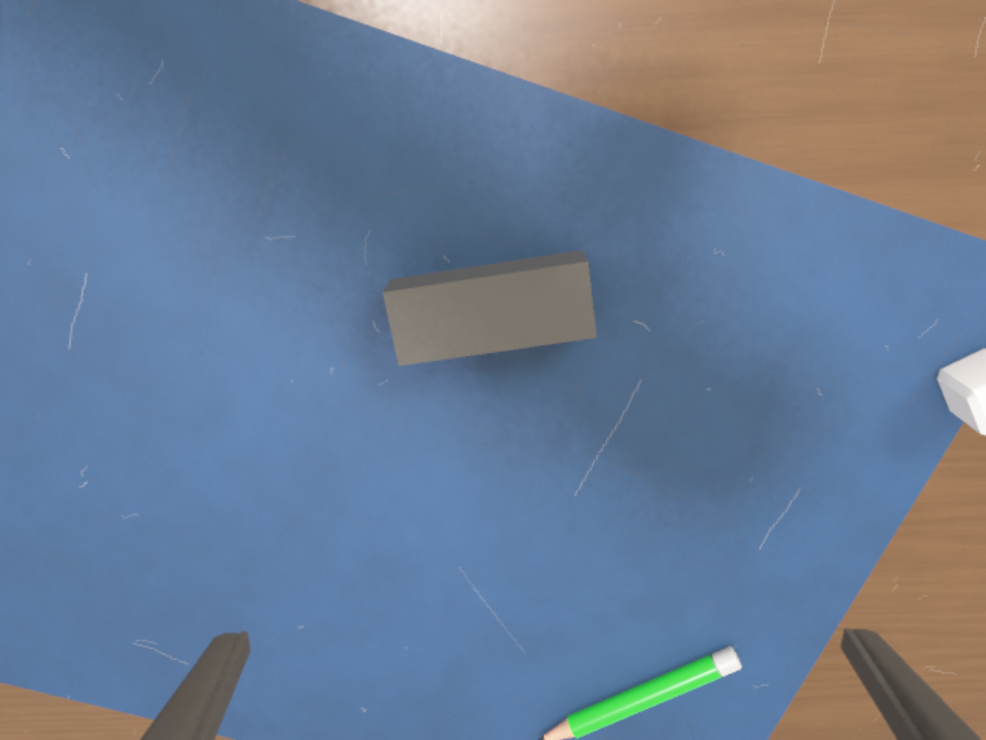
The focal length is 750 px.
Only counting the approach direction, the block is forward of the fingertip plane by 0.184 m.
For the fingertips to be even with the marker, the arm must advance 0.193 m.
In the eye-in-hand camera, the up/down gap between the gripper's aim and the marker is 0.204 m down.
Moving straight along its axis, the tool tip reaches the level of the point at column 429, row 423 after 0.204 m.
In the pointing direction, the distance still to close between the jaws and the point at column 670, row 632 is 0.202 m.
